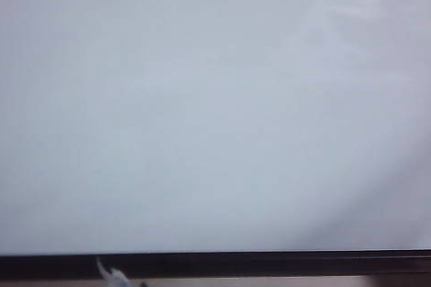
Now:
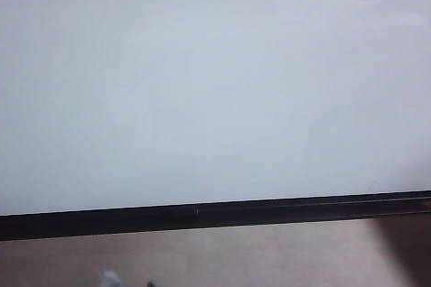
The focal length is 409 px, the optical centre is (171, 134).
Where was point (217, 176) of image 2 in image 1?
[212, 225]
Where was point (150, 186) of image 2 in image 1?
[146, 232]
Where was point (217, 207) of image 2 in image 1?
[211, 256]
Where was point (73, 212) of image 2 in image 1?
[67, 255]
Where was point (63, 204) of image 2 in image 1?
[58, 247]
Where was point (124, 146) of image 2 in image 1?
[122, 192]
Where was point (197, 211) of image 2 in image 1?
[191, 260]
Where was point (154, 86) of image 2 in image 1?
[155, 134]
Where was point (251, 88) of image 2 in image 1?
[249, 142]
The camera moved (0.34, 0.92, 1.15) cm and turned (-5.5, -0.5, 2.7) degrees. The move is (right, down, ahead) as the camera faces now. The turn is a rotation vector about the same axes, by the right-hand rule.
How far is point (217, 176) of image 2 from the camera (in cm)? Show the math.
In image 1: (212, 225)
Lens distortion: small
Corrected for the turn = (212, 225) rotated by (5.5, 0.5, -2.7) degrees = (218, 183)
Shift in y = 183 − 176 = 7 px, too small to triangulate
Depth ≈ 46.3 cm
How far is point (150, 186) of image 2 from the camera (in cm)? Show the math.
In image 1: (146, 232)
Lens distortion: small
Corrected for the turn = (146, 232) rotated by (5.5, 0.5, -2.7) degrees = (154, 192)
Shift in y = 192 − 186 = 6 px, too small to triangulate
Depth ≈ 46.9 cm
